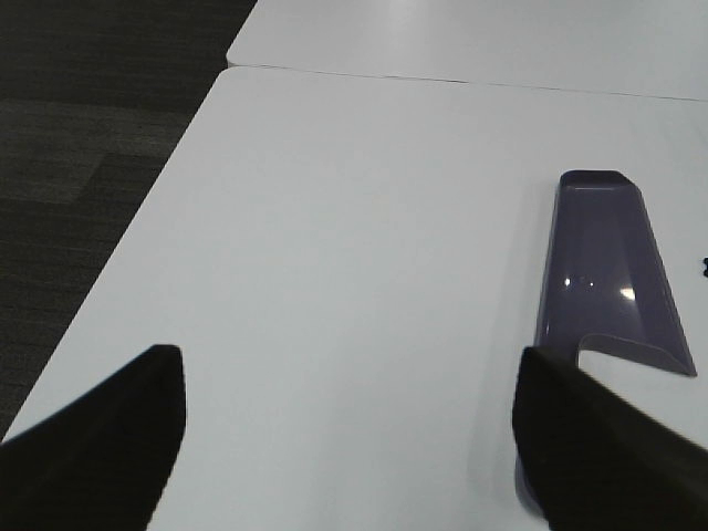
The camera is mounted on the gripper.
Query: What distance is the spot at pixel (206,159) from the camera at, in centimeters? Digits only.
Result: 54.8
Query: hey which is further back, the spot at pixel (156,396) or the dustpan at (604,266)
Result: dustpan at (604,266)
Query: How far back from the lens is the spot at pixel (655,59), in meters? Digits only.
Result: 0.673
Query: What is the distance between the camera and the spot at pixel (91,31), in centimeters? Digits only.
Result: 217.3
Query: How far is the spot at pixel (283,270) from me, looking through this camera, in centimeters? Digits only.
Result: 46.0
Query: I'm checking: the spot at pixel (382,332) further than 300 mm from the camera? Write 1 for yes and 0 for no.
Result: 1
